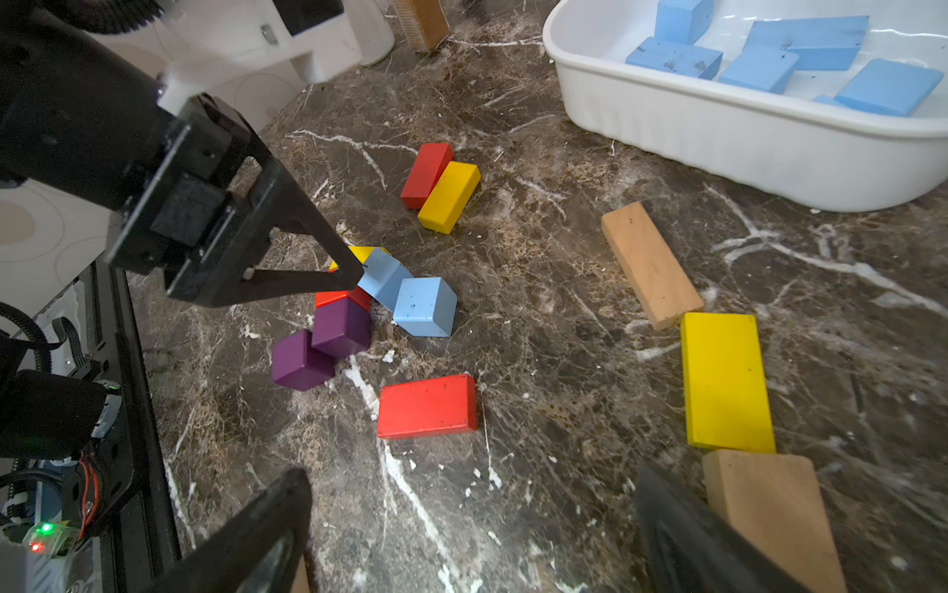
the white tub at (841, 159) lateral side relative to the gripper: Right.
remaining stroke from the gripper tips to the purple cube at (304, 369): 0.12 m.
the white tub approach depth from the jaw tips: 0.10 m.
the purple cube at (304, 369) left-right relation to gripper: Left.
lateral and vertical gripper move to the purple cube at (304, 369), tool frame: 0.12 m to the left, 0.06 m down.
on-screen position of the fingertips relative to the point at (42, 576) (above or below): Above.
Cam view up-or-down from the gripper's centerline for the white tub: Up.
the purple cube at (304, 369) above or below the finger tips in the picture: Above.
